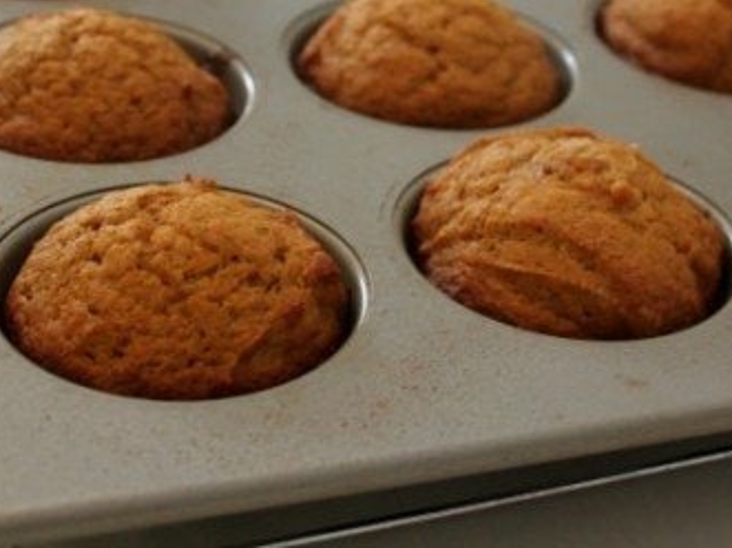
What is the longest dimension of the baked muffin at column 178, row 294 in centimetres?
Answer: Around 7.4 centimeters
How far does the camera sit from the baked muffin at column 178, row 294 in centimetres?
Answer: Around 53.4 centimeters
